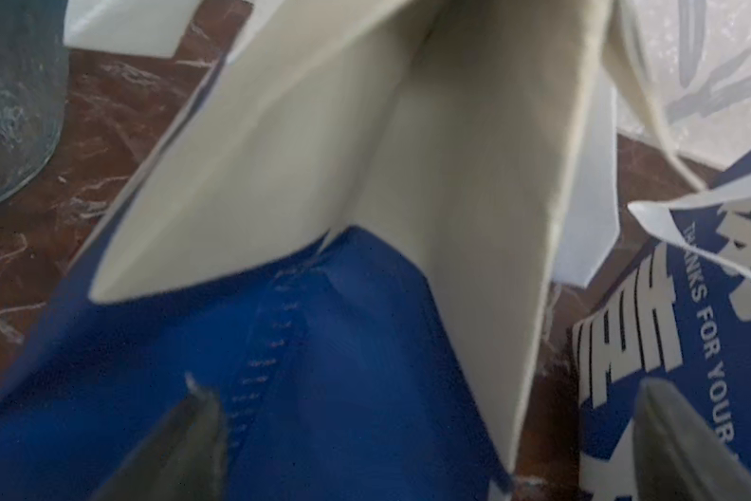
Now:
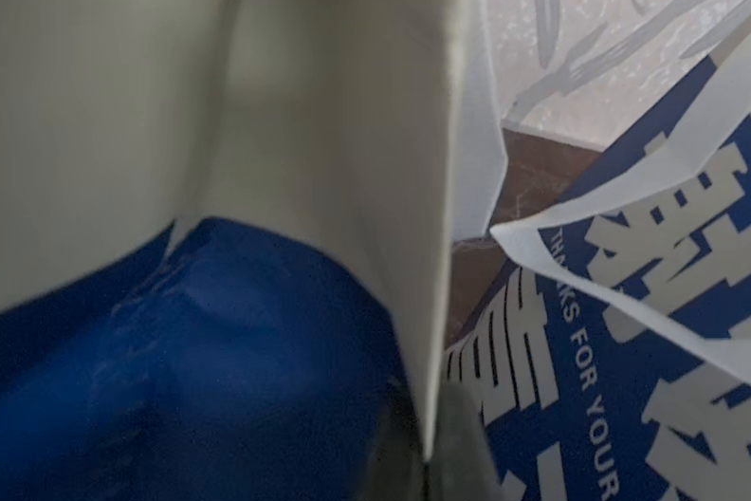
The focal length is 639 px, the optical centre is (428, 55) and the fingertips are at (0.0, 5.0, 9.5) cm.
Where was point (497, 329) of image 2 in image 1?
[627, 305]
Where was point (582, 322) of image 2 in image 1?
[709, 301]
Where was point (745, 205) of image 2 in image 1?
out of view
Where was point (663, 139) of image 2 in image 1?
out of view
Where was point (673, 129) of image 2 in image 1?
out of view
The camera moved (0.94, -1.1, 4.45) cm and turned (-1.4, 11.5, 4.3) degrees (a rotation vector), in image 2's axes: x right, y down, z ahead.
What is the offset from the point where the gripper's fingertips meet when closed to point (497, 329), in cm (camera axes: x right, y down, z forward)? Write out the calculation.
In image 1: (627, 305)
Lens distortion: small
With the camera's turn undone = (627, 305) rotated by (1.4, -11.5, -4.3) degrees = (508, 267)
Parallax in y = 267 - 329 = -62 px
Pixels from centre = 267 - 55 = 212 px
Depth = (focal length * move down - pixels from centre * move ahead) / parallax = (639 * (-1.1) - 212 * 4.45) / (-62) = (-702.9 - 943.4) / (-62) = -1646.3 / (-62) = 26.6 cm
Right of the camera: about 2.9 cm
Down from the camera: about 10.7 cm
From the fingertips = (right, down, depth) - fingertips = (2.9, 10.7, 26.6) - (0.0, 5.0, 9.5) = (2.9, 5.7, 17.1) cm
Between the fingers? no
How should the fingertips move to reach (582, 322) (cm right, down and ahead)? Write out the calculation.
In image 1: (709, 301)
Lens distortion: small
With the camera's turn undone = (709, 301) rotated by (1.4, -11.5, -4.3) degrees = (580, 252)
Parallax in y = 252 - 322 = -70 px
Pixels from centre = 252 - 55 = 197 px
Depth = (focal length * move down - pixels from centre * move ahead) / parallax = (639 * (-1.1) - 197 * 4.45) / (-70) = (-702.9 - 876.65) / (-70) = -1579.55 / (-70) = 22.6 cm
Right of the camera: about 5.5 cm
Down from the camera: about 8.8 cm
From the fingertips = (right, down, depth) - fingertips = (5.5, 8.8, 22.6) - (0.0, 5.0, 9.5) = (5.5, 3.8, 13.1) cm
Between the fingers? no
